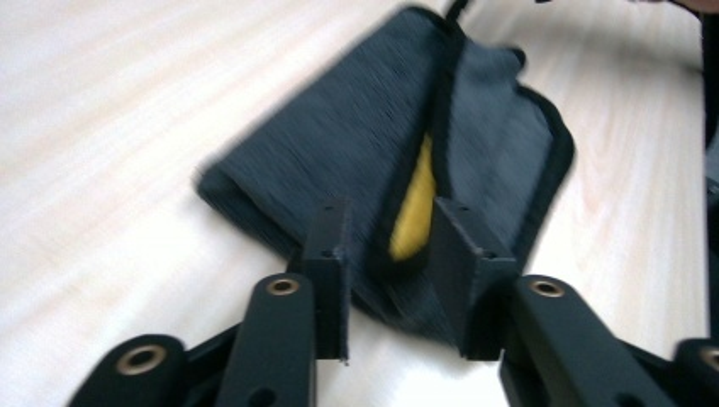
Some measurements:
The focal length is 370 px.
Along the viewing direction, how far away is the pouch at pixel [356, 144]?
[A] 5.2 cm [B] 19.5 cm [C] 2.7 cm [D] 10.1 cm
[B] 19.5 cm
